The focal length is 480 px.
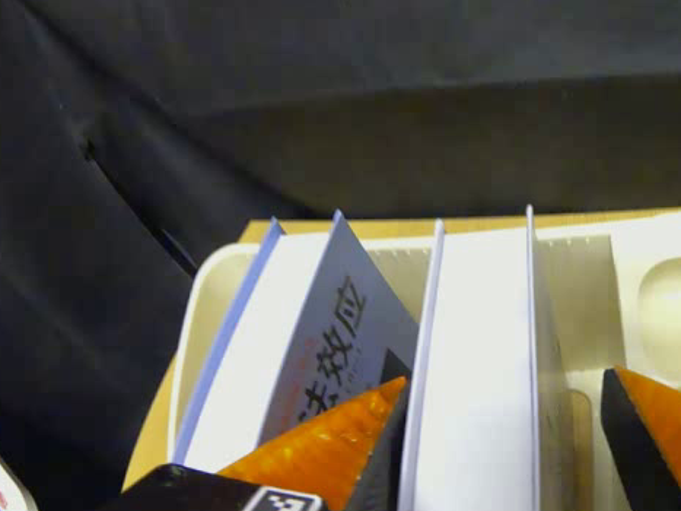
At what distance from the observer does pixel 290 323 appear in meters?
0.16

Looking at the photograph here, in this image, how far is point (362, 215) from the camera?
568 mm

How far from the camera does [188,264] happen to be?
85.2cm

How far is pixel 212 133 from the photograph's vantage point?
0.55 meters

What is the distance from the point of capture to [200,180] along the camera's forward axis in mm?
679

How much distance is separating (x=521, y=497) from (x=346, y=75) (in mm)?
400

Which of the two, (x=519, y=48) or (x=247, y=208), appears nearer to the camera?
(x=519, y=48)

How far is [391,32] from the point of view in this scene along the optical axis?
348 mm

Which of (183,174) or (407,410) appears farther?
(183,174)

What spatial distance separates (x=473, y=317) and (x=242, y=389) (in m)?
0.08

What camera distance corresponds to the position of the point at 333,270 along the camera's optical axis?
0.18 meters

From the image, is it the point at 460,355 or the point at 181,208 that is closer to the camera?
the point at 460,355

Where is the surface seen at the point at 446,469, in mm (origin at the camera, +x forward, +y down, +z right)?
(105, 63, 21)

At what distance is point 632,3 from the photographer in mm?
238

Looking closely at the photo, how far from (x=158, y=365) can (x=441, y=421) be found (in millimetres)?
862

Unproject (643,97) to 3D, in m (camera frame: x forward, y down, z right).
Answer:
(0.288, -0.142, 0.237)

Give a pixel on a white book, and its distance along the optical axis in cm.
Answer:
(471, 434), 11.0 cm

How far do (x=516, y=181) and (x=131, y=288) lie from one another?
2.258 feet
